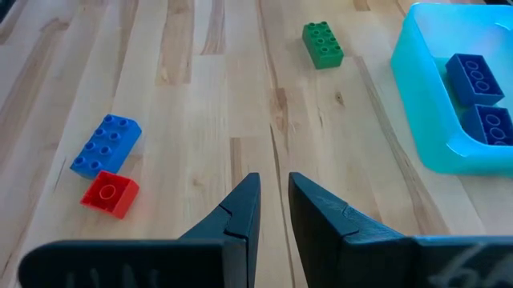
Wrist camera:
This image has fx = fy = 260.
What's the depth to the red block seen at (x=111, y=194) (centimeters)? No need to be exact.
22
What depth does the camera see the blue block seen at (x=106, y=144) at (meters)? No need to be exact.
0.24
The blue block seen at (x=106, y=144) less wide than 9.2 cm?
yes
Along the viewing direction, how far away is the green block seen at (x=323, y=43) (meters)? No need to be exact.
0.32
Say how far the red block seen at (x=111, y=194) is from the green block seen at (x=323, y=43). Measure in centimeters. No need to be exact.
28
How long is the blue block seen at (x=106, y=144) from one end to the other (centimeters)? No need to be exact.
6
